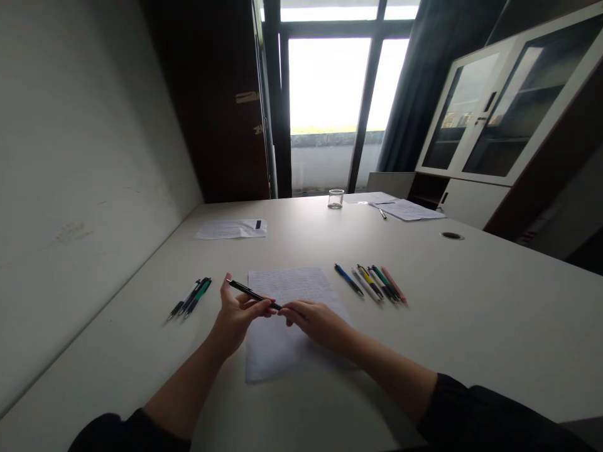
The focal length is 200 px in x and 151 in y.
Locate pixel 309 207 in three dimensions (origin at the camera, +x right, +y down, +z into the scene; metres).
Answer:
(0.039, -0.134, 1.102)

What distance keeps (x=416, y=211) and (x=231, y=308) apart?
3.165ft

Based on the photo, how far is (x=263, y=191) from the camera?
4.644 feet

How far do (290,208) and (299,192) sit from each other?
2.418 metres

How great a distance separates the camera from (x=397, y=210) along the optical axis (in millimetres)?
992

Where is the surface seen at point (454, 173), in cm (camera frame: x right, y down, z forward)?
(120.8, -55.3, 172.1)

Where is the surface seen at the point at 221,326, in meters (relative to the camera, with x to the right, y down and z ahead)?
(-0.129, 0.212, 0.299)

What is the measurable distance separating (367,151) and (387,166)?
0.386m

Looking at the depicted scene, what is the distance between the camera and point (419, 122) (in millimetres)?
1897

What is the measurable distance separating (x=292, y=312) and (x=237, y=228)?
565mm

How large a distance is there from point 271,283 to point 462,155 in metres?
1.949

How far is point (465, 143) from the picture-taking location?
1.575 metres

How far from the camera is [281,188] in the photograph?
7.139 feet

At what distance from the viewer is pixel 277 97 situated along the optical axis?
162.1cm

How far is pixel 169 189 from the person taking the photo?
78.8 cm

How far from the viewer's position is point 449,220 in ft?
2.876

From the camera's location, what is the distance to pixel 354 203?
1112 millimetres

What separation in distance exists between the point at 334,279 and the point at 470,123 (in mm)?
1810
